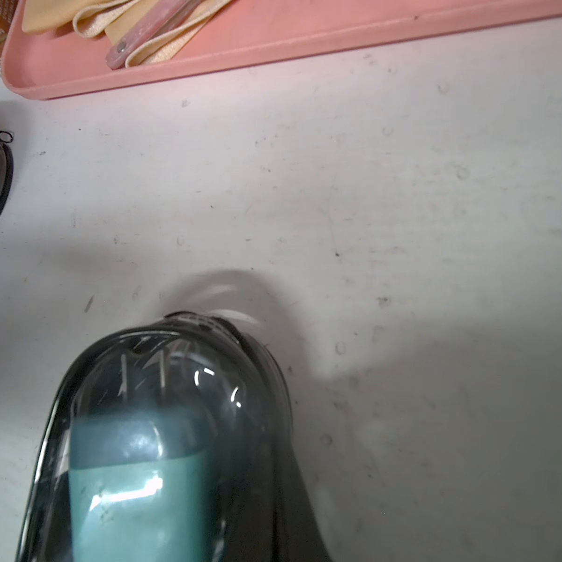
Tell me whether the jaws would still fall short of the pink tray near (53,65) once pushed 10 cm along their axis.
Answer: yes
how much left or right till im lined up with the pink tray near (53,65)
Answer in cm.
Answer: 14.4 cm left
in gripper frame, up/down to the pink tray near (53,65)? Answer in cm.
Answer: 11.1 cm up
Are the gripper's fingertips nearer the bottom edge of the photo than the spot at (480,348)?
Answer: yes
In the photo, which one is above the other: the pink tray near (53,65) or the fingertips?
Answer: the pink tray near (53,65)
